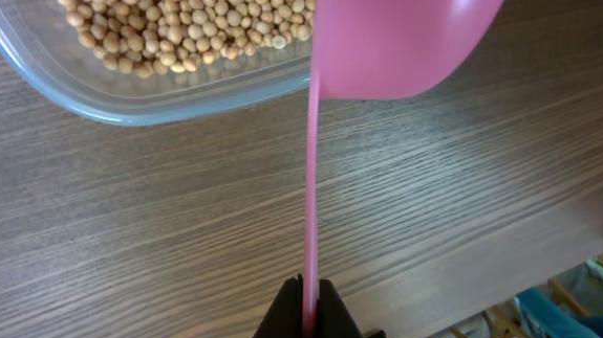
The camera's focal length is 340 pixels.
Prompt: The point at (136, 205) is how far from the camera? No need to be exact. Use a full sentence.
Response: The range from the camera to the point at (136, 205) is 23 centimeters.

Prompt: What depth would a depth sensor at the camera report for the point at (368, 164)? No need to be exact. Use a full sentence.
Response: The camera depth at the point at (368, 164) is 27 centimeters.

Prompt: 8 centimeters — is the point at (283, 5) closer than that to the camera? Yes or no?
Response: No.

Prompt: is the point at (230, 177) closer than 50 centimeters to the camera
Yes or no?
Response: Yes.

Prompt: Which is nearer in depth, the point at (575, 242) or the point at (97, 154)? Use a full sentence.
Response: For the point at (575, 242) versus the point at (97, 154), closer to the camera is the point at (97, 154).

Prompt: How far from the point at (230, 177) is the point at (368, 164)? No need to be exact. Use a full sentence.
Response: The direct distance between the point at (368, 164) and the point at (230, 177) works out to 11 centimeters.

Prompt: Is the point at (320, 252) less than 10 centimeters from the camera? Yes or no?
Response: No.

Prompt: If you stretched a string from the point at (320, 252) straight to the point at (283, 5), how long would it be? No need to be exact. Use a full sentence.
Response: A string stretched from the point at (320, 252) to the point at (283, 5) would measure 21 centimeters.

